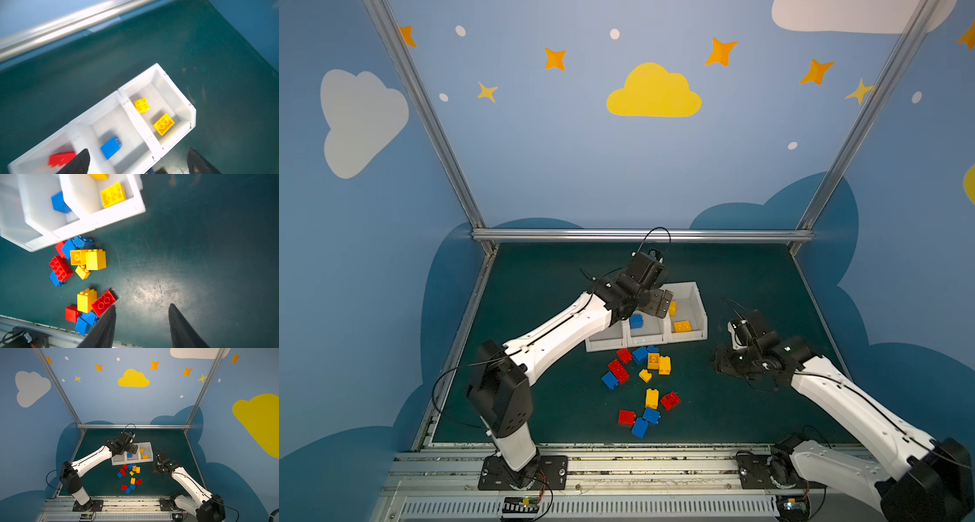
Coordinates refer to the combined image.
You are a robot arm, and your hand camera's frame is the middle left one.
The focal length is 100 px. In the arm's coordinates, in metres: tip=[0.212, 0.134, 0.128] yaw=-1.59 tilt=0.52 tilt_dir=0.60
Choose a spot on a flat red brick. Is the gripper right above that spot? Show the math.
Flat red brick: pixel (103, 303)
Spot straight below the gripper: (156, 278)
Offset right in the picture ~ -0.123 m
Offset up in the picture ~ -0.062 m
Picture right, in the arm's axes = (cos(yaw), sin(yaw)) = (cos(-1.59), sin(-1.59)) = (-0.019, -1.000)
Picture up, in the arm's axes = (-sin(yaw), cos(yaw)) = (1.000, -0.019)
Move = offset right * picture right + offset up * picture up = -0.123 * (-0.019, -1.000) + (-0.062) * (1.000, -0.019) = (-0.060, 0.124) m
Target = tip + move = (0.212, 0.134) + (-0.060, 0.124) = (0.152, 0.258) m
Distance to move = sqrt((-0.060)**2 + 0.124**2) = 0.138 m
Lined up (within 0.02 m)? 0.138 >= 0.02, so no
